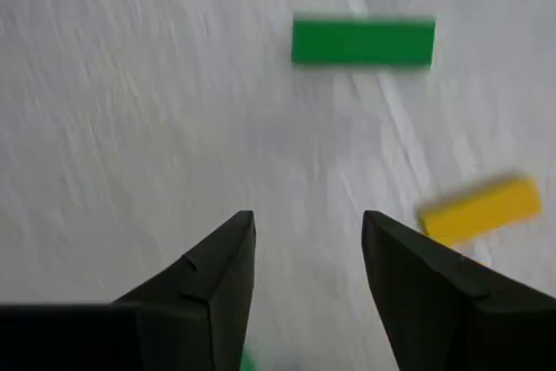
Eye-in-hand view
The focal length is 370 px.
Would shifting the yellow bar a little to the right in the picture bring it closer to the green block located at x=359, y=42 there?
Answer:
No.
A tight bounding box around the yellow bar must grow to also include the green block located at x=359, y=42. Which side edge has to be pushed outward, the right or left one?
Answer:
Left.
